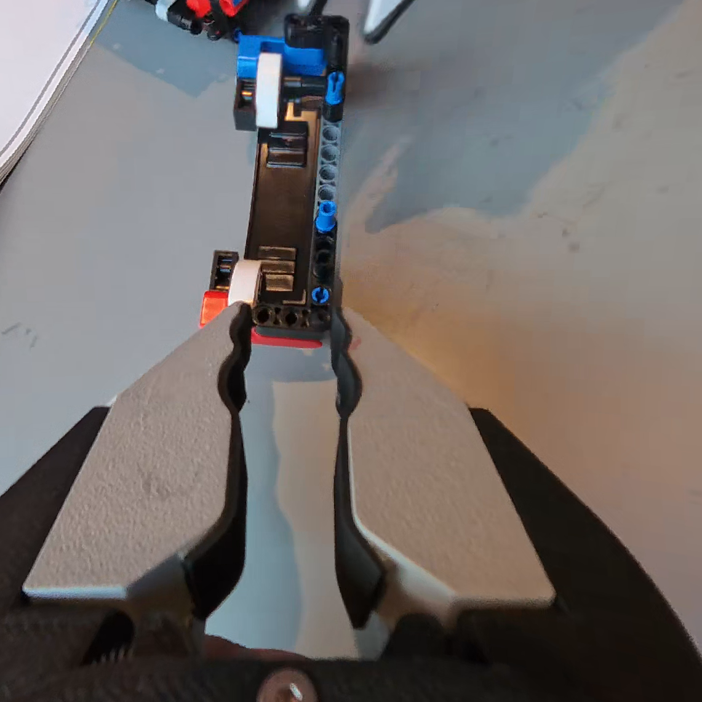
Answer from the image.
Pixel x=467, y=230 lies at roughly 181 mm from the camera.
Seen from the camera, of pixel x=423, y=583 and pixel x=454, y=177 the further one is pixel x=454, y=177.
From the lens, pixel x=243, y=424 is about 162 mm away.
